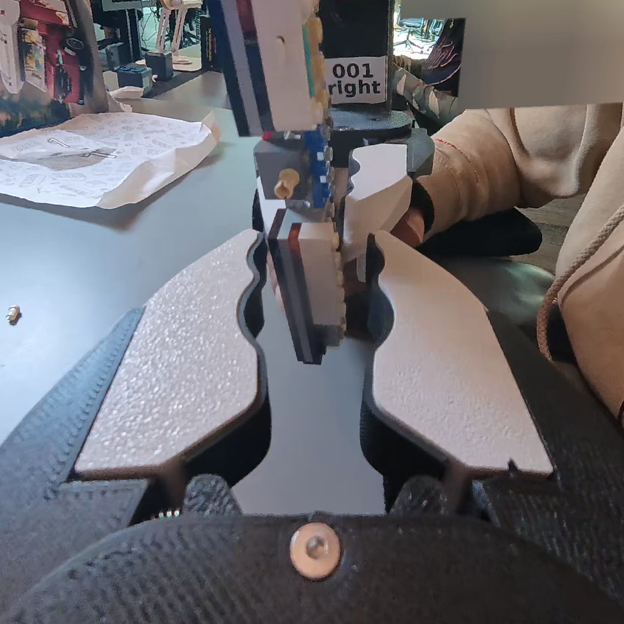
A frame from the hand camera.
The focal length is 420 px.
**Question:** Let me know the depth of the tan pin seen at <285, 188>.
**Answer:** Approximately 0.11 m

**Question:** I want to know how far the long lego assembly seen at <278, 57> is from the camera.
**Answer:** Approximately 0.08 m

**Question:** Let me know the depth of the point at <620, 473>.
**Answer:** Approximately 0.07 m

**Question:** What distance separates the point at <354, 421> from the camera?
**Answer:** Approximately 0.24 m

